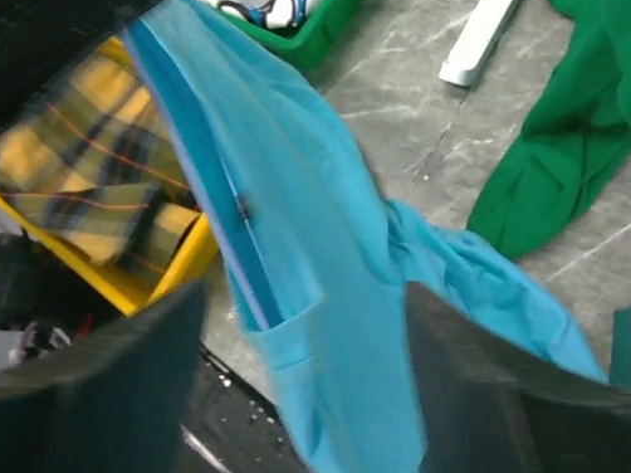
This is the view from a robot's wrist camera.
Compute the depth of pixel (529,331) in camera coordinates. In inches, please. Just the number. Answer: 14.8
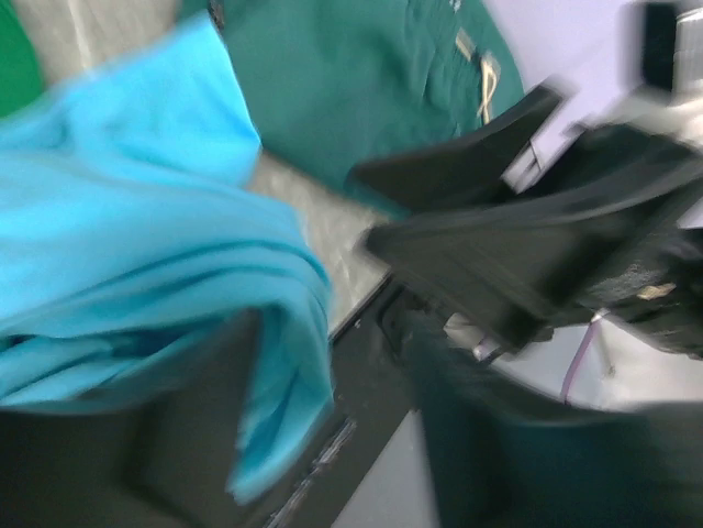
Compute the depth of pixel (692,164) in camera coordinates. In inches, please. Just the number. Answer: 5.4
